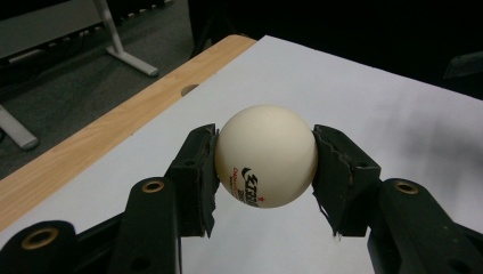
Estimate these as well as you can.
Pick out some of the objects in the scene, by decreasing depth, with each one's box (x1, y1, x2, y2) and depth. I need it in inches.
white metal table leg: [95, 0, 158, 76], 65.6 in
white metal table leg: [0, 105, 39, 150], 48.4 in
white paper sheet: [0, 37, 483, 274], 14.9 in

